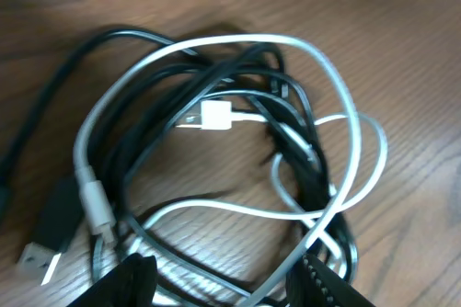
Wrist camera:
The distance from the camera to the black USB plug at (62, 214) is 11.5cm.
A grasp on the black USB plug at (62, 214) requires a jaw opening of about 1.3cm.
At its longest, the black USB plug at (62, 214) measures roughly 4.0cm.
